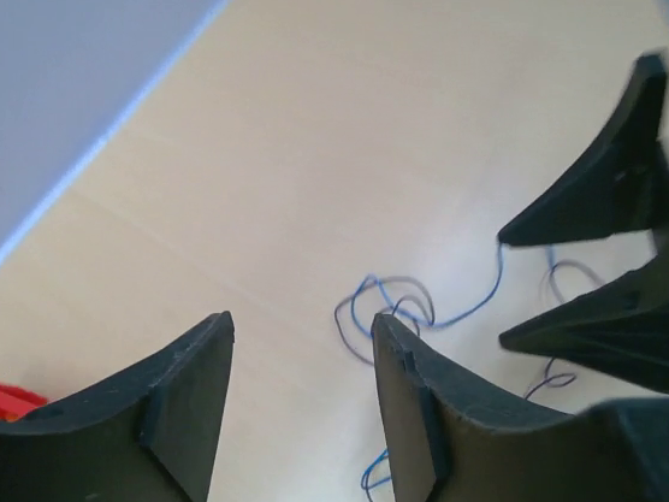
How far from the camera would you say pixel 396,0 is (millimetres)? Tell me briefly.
Around 562mm.

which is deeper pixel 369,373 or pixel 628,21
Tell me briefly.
It's pixel 628,21.

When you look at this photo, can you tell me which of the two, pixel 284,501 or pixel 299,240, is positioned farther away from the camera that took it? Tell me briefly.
Pixel 299,240 is farther.

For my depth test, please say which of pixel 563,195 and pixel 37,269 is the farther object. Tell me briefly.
Pixel 37,269 is deeper.

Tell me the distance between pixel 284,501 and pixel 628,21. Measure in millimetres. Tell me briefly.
The distance is about 571mm.

